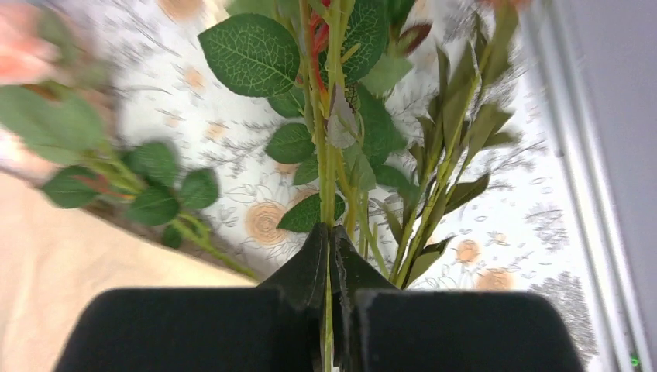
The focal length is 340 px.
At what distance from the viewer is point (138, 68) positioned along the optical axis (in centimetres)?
28.4

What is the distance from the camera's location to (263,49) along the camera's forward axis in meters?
0.18

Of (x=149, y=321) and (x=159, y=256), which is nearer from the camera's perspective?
(x=149, y=321)

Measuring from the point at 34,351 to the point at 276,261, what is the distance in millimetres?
252

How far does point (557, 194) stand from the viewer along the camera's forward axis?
28.3 cm

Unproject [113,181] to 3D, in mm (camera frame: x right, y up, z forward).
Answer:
(-178, 7, 271)

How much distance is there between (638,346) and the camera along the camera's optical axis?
29.8 centimetres

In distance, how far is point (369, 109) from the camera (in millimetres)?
235

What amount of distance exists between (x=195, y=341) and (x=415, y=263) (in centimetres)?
26.7

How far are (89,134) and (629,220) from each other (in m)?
0.45

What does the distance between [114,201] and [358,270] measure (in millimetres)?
267

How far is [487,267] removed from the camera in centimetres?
29.1

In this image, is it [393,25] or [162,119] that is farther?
[162,119]

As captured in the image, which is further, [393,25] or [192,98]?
[192,98]

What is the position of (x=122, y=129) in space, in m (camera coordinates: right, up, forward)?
(-0.182, 0.053, 0.290)

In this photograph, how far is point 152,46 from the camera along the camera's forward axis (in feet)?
0.93

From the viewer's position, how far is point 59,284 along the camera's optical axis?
30.7cm

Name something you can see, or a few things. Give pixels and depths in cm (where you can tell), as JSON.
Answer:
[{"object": "grey side wall", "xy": [612, 116], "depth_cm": 27.2}, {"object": "thin green flower stem", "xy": [322, 156]}]
